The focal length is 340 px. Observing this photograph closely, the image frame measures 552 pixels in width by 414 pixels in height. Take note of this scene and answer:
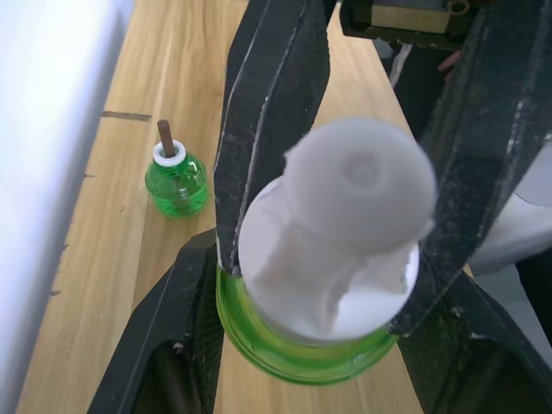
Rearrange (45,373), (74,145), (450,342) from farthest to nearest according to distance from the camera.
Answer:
(74,145)
(45,373)
(450,342)

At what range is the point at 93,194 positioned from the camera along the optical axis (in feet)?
0.864

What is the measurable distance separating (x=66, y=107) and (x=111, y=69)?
117mm

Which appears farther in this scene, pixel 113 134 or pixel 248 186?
pixel 113 134

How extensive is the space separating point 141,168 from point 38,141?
0.073m

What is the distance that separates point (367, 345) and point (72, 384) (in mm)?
193

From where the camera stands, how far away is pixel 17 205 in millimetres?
206

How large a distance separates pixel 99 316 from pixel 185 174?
0.106 metres

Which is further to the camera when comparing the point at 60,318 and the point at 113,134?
the point at 113,134

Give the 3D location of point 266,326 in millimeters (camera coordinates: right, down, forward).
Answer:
(-1, 23, 65)

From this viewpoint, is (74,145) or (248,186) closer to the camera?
(248,186)

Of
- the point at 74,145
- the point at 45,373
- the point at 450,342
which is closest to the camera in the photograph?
the point at 450,342

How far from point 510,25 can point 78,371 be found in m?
0.239

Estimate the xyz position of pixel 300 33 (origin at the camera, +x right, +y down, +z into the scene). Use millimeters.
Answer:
(5, -33, 65)

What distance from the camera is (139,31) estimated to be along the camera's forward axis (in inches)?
15.78

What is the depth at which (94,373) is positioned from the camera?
193mm

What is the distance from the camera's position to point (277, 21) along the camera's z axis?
0.065 meters

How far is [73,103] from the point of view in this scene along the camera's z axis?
28.0 centimetres

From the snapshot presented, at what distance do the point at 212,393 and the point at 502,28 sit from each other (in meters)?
0.088

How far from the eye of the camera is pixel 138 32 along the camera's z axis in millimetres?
399

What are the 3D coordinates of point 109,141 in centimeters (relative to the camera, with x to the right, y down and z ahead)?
(-14.2, -5.7, 29.8)

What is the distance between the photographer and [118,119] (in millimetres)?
314

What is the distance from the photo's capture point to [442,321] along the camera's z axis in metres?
0.063
